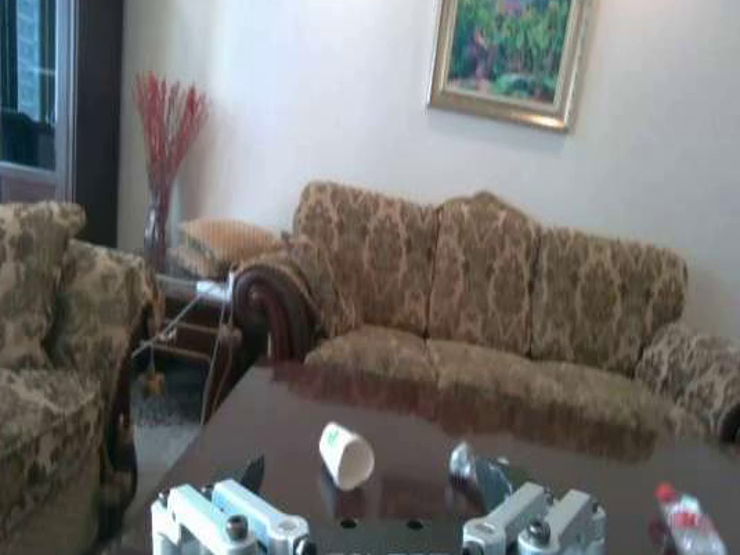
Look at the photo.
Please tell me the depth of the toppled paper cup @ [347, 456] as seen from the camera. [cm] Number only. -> 81.5
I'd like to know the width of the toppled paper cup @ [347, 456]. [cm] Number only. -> 8.2
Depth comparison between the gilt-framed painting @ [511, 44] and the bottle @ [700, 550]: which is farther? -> gilt-framed painting
